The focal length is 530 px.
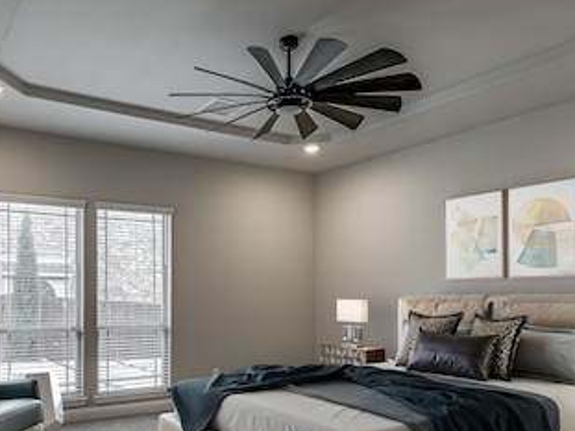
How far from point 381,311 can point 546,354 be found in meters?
2.14

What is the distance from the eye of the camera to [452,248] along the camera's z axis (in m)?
5.57

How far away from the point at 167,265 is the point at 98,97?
6.65 feet

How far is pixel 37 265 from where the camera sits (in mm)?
4910

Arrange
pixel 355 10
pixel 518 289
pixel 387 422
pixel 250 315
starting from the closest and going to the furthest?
pixel 387 422 → pixel 355 10 → pixel 518 289 → pixel 250 315

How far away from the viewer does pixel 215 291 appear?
20.1 ft

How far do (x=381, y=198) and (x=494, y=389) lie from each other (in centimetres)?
313

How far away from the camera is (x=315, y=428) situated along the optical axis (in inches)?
106

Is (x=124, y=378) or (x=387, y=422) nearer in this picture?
(x=387, y=422)

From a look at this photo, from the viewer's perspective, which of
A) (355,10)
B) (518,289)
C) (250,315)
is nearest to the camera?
(355,10)

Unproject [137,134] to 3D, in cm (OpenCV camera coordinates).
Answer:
(-153, -81, 530)

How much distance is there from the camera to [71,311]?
5054 mm

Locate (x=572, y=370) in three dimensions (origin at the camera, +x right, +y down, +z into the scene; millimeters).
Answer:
(1980, 1132, 4066)

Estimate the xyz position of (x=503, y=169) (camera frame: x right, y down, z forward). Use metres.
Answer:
(1.90, -0.37, 5.34)

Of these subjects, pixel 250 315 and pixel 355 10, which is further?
pixel 250 315

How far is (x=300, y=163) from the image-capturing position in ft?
22.1

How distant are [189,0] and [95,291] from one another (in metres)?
3.14

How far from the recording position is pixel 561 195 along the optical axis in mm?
4935

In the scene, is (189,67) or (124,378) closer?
(189,67)

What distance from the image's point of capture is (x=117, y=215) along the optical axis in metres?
5.52

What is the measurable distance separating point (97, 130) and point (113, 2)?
2.13 m

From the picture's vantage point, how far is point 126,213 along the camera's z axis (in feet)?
18.3

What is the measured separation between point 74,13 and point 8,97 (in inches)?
52.9
